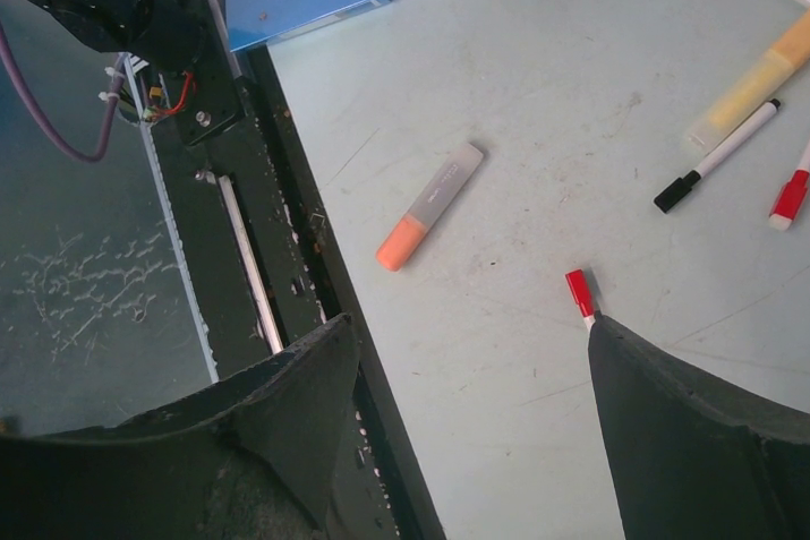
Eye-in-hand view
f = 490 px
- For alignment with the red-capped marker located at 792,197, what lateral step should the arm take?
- right 20.8 centimeters
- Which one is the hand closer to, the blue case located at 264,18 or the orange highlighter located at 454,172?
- the orange highlighter
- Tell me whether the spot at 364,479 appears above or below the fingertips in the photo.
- below
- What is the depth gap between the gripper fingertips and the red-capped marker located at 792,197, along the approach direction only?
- 15.4 centimeters
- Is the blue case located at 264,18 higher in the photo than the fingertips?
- yes
